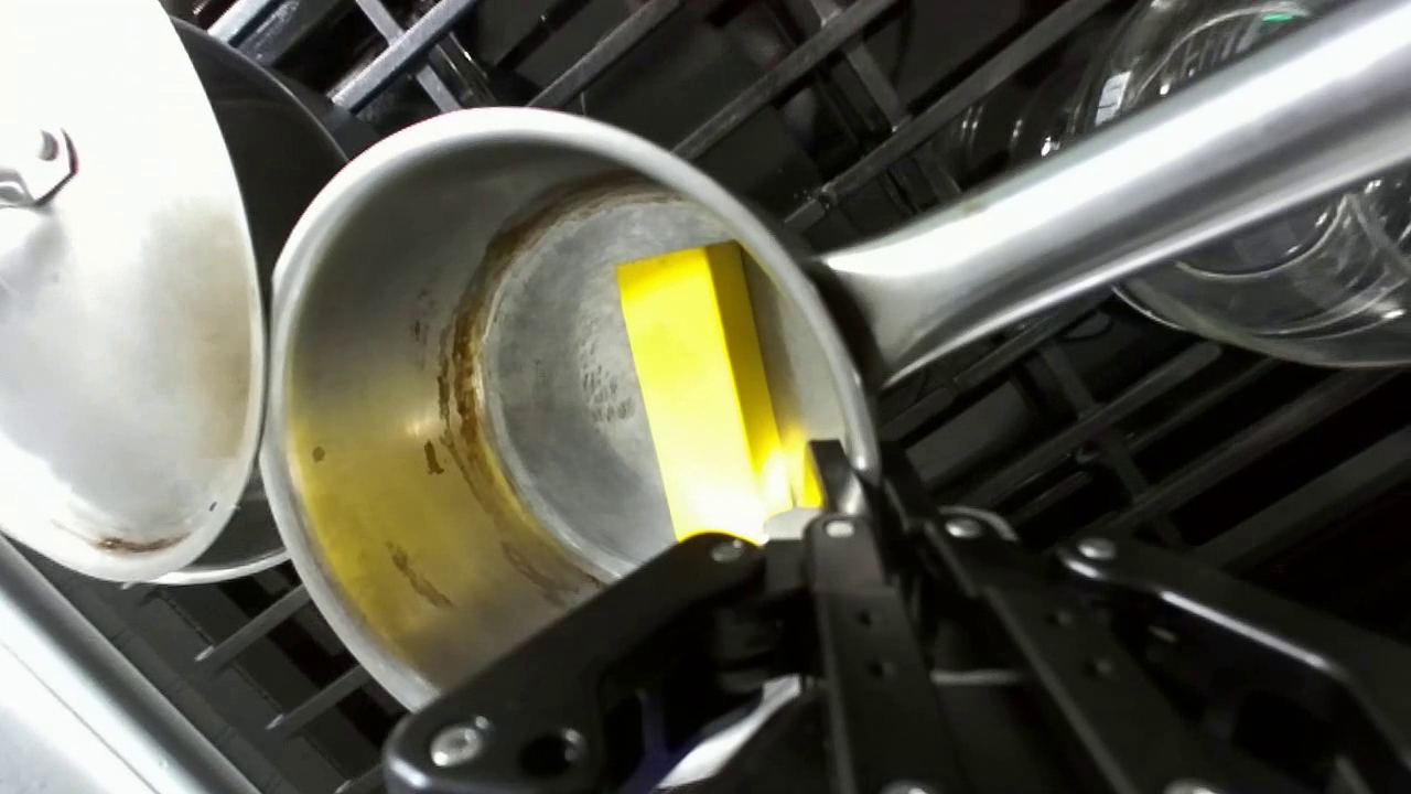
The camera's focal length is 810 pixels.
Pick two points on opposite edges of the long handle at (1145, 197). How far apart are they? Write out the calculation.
True span ≈ 2.7 cm
Edge pixels: (1111, 125), (1173, 256)
Span in the image = √((1173 - 1111)² + (256 - 125)²) = 145 px
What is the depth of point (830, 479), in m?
0.148
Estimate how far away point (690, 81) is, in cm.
34.2
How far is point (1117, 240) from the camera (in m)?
0.151
